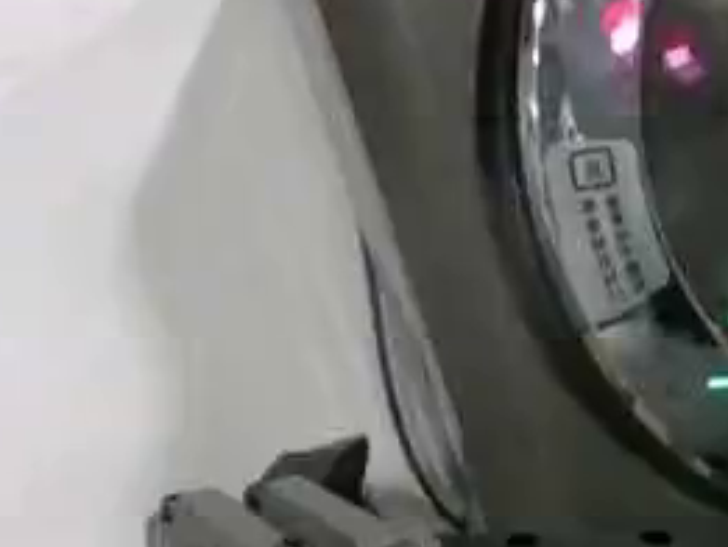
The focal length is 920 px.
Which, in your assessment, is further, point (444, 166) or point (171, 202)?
point (171, 202)

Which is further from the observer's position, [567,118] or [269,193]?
[269,193]

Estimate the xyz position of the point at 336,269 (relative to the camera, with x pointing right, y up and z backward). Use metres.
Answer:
(-0.032, 0.007, -1.284)

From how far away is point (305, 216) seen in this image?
1.277m

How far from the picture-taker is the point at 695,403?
0.534m

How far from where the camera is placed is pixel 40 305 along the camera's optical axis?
4.124 ft

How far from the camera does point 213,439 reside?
128.6 cm

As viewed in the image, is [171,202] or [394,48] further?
[171,202]

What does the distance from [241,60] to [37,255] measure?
357 mm

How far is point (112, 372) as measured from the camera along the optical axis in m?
1.270

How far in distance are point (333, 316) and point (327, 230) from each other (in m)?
0.118

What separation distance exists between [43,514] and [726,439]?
3.230 feet

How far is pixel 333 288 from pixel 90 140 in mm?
363

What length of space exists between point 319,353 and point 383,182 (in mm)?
756

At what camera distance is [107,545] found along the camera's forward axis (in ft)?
4.209

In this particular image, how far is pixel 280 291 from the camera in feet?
4.203

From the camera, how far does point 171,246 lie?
1.266m

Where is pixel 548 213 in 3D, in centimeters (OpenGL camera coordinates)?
(10.9, 3.5, -53.1)

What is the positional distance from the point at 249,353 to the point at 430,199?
0.767 m

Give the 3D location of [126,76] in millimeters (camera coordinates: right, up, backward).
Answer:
(-298, 256, -1246)

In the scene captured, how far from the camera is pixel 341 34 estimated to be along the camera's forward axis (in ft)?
1.780
